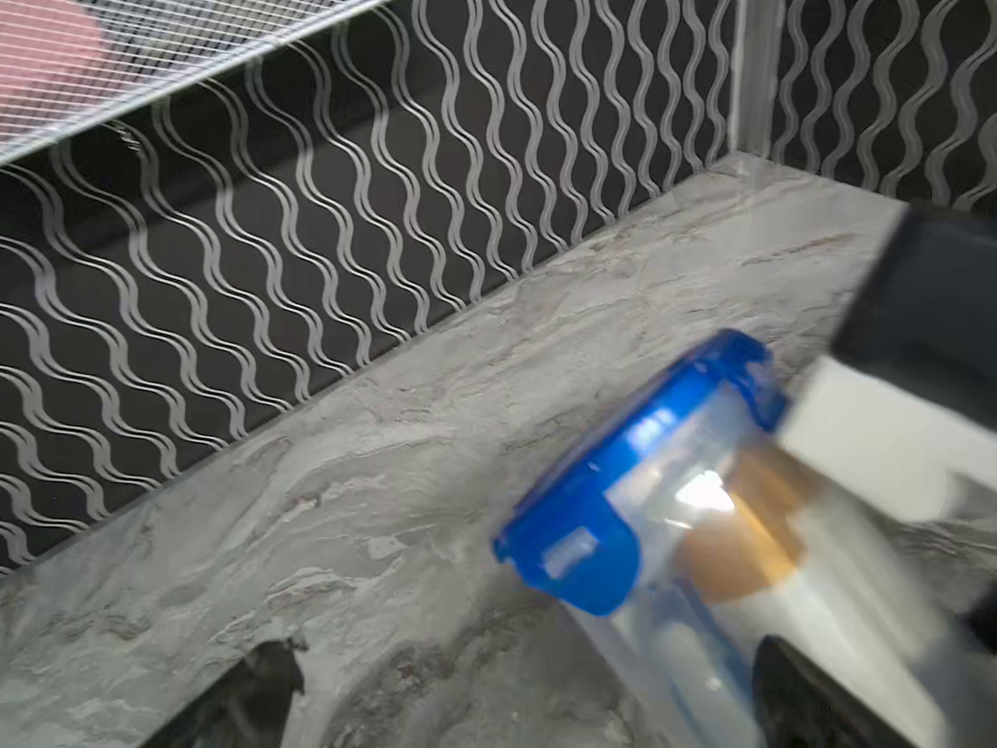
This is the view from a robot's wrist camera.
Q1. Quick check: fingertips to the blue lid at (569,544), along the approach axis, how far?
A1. Something like 19 millimeters.

